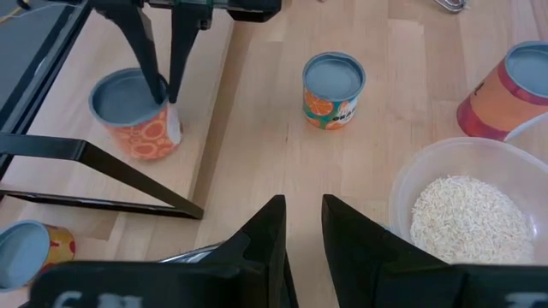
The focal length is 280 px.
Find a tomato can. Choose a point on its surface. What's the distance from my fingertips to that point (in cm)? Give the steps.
Where the fingertips would meet: at (302, 205), depth ~ 11.0 cm
Tomato can: at (334, 73), depth ~ 29.5 cm
Ahead = object depth - fingertip depth = 29.5 - 11.0 = 18.5 cm
Right of the fingertips ~ 5.1 cm
Down from the fingertips ~ -10.8 cm
Straight-line distance = sqrt(ahead**2 + right**2 + down**2) = sqrt(18.5**2 + 5.1**2 + (-10.8)**2) = 22.0 cm
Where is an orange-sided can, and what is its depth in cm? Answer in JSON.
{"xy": [505, 105], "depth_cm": 25.5}
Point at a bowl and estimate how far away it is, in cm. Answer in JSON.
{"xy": [482, 158], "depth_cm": 26.4}
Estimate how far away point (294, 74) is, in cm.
36.2
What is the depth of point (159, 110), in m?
0.233
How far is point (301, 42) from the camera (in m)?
0.384
